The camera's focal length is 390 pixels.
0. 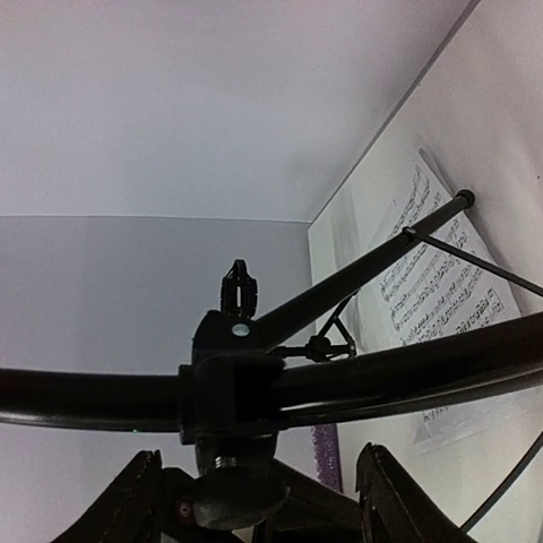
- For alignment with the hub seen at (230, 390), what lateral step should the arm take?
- left by 0.7 centimeters
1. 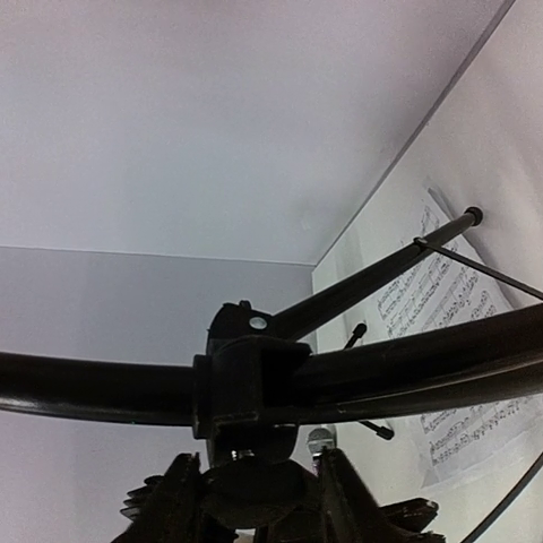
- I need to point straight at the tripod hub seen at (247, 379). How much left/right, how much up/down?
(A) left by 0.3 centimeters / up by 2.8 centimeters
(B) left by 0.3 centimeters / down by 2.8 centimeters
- (A)
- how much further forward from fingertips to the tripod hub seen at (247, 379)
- 0.6 centimeters
